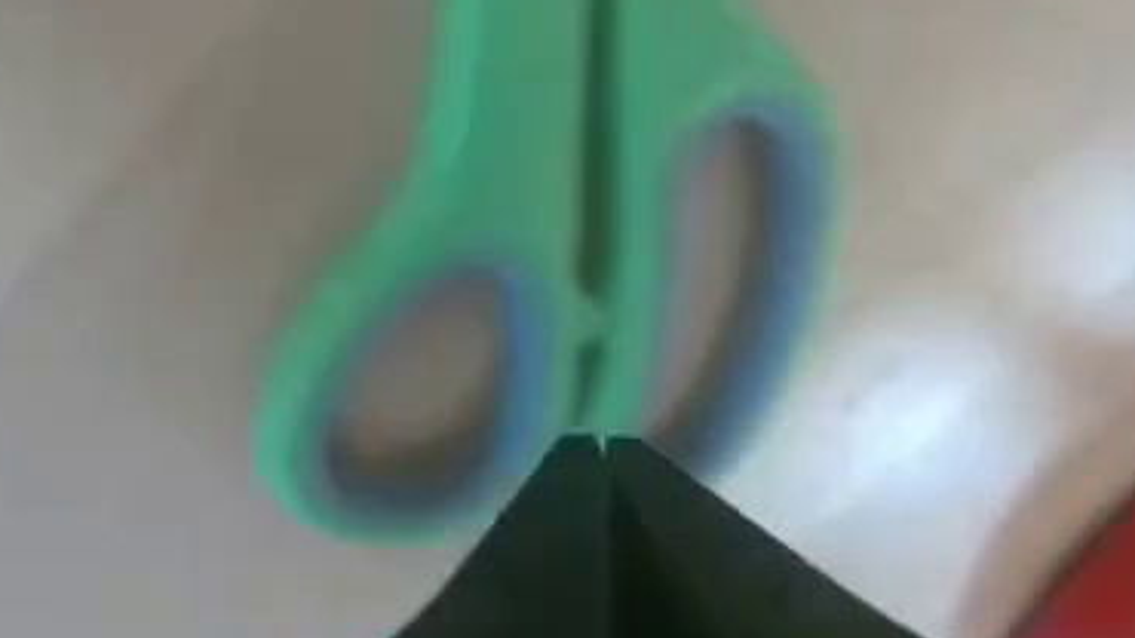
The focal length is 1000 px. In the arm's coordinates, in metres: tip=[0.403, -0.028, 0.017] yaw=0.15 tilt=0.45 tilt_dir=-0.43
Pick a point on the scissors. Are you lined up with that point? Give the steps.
Scissors: pixel (605, 59)
Going straight down, the gripper lands at: (480, 361)
Gap right in the picture ≈ 0.016 m
Gap up in the picture ≈ 0.039 m
Picture right, in the arm's axes = (cos(yaw), sin(yaw)) = (cos(0.15), sin(0.15)) = (0.989, 0.149)
Picture up, in the arm's axes = (-sin(yaw), cos(yaw)) = (-0.149, 0.989)
Move = gap right · picture right + gap up · picture up = 0.016 · (0.989, 0.149) + 0.039 · (-0.149, 0.989) = (0.010, 0.041) m
Target = tip + move = (0.403, -0.028) + (0.010, 0.041) = (0.413, 0.013) m
Distance to move = √(0.010² + 0.041²) = 0.042 m
Lined up (within 0.02 m)? 0.042 ≥ 0.02, so no
